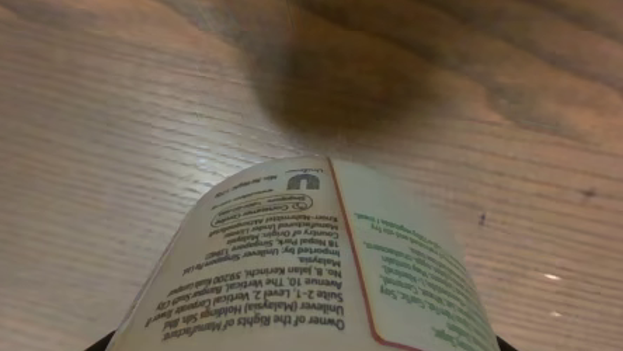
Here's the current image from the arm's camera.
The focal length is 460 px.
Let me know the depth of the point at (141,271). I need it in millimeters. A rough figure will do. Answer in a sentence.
As far as I can tell, the point at (141,271) is 187 mm from the camera.
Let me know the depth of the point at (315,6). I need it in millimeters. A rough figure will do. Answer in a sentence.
As far as I can tell, the point at (315,6) is 154 mm from the camera.
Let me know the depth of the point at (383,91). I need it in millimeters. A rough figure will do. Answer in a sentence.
As far as I can tell, the point at (383,91) is 162 mm from the camera.
